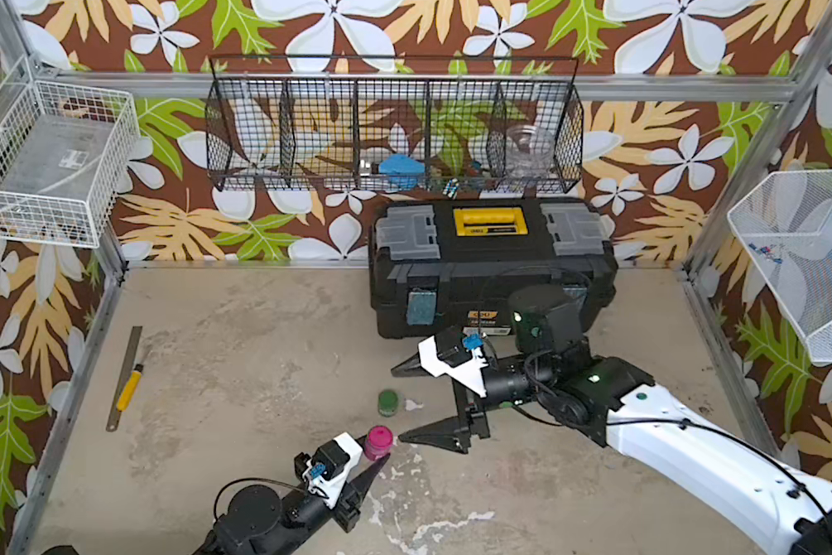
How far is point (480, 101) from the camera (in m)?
0.951
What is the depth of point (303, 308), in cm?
117.1
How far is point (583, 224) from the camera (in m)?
1.059
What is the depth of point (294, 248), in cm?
125.1
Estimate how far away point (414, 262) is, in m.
0.992
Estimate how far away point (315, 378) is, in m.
1.062
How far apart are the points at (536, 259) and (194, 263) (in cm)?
70.4
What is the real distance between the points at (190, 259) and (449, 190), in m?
0.602
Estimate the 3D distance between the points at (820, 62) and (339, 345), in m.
0.875
